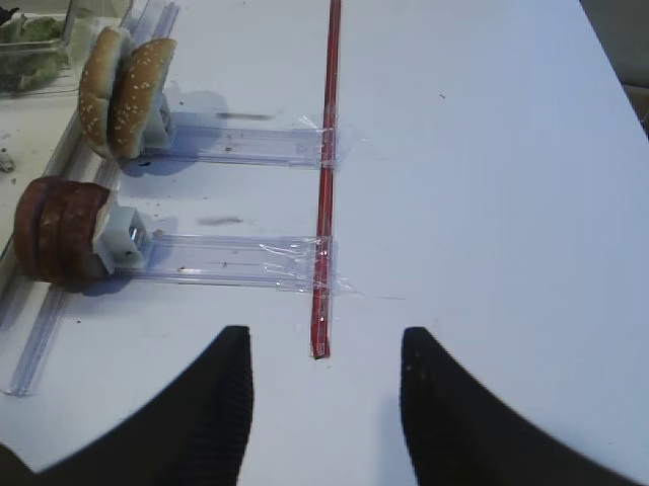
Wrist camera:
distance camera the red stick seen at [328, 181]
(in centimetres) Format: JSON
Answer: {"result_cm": 37.2}
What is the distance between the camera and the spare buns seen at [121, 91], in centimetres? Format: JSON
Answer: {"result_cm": 32.7}
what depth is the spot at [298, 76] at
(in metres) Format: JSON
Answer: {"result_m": 0.446}
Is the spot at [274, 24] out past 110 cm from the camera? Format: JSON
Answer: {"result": false}
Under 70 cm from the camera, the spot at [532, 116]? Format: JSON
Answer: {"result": true}
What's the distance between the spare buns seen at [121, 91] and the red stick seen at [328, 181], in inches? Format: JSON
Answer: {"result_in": 6.0}
